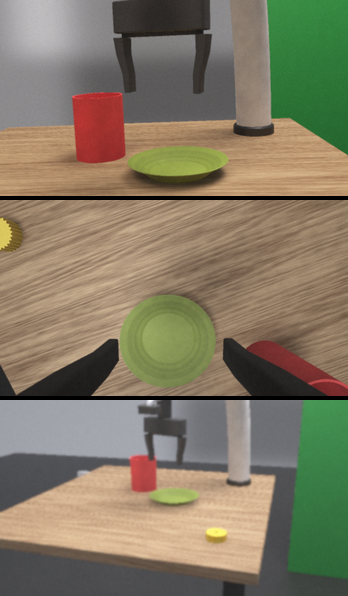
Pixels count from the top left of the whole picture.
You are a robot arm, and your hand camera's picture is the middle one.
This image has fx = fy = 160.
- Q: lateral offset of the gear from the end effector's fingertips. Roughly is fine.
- 24 cm to the left
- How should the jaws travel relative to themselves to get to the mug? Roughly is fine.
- 16 cm to the right, 4 cm down and 4 cm forward
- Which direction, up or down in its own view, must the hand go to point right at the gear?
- Up
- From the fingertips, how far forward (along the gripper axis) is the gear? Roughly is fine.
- Roughly 11 cm
